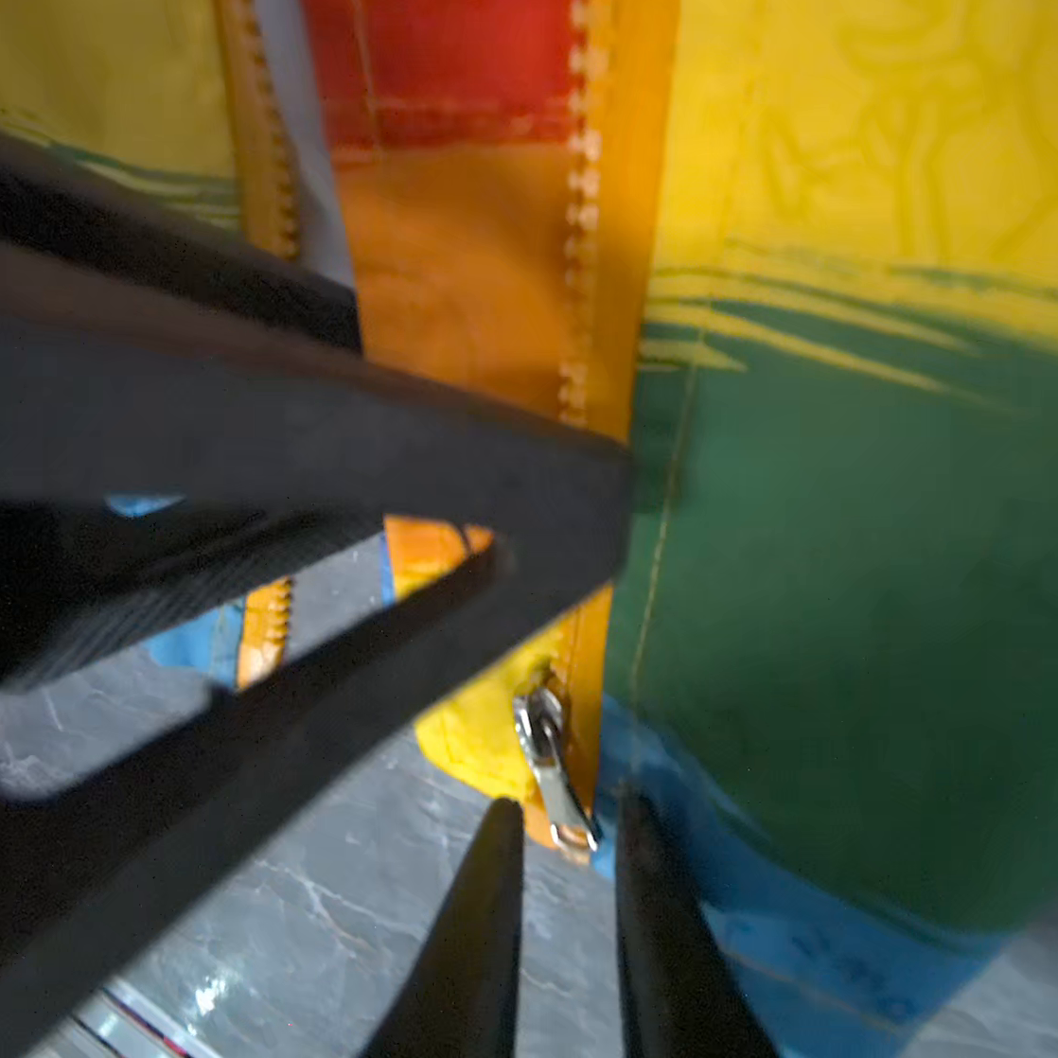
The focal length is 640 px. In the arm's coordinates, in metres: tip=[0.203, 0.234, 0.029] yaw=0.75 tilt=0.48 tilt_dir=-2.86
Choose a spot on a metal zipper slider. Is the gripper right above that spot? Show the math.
Metal zipper slider: pixel (535, 705)
Where the gripper would land: (581, 792)
Error right in the image ≈ -0.006 m
Error up in the image ≈ 0.014 m
Image right, in the arm's axes = (cos(yaw), sin(yaw)) = (cos(0.75), sin(0.75)) = (0.732, 0.682)
Image up, in the arm's axes = (-sin(yaw), cos(yaw)) = (-0.682, 0.732)
Move = error right × image right + error up × image up = -0.006 × (0.732, 0.682) + 0.014 × (-0.682, 0.732) = (-0.014, 0.006) m
Target = tip + move = (0.203, 0.234) + (-0.014, 0.006) = (0.189, 0.240) m
Length of the move = √((-0.014)² + 0.006²) = 0.015 m
Lined up (within 0.02 m)? 0.015 < 0.02, so yes
